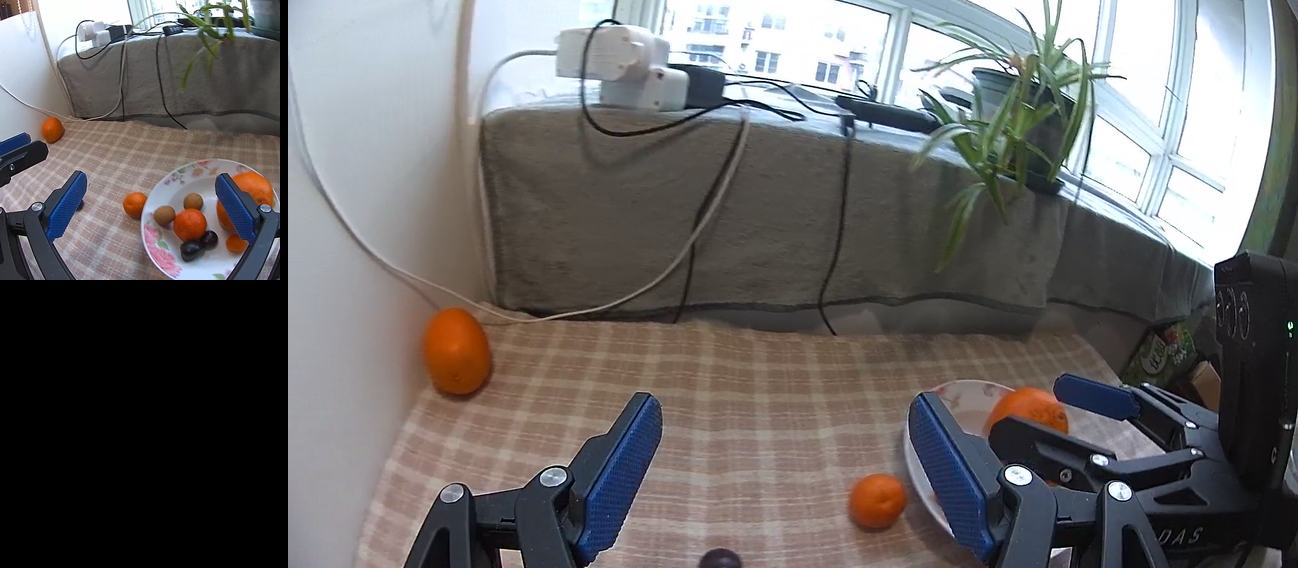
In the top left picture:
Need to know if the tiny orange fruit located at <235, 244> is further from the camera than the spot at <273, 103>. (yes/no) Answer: no
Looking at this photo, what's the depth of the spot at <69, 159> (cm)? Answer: 34.7 cm
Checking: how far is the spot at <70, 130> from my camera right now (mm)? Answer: 447 mm
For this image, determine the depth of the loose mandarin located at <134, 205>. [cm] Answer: 20.1 cm
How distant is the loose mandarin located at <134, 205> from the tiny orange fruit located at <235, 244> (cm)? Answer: 13.8 cm
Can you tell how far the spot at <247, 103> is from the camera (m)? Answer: 0.261 m
